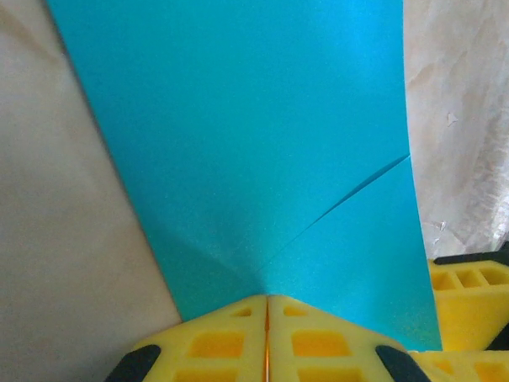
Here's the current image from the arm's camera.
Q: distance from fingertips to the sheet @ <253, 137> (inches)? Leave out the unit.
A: 2.0
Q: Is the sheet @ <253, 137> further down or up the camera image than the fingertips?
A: up
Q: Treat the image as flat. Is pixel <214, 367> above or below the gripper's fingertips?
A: below
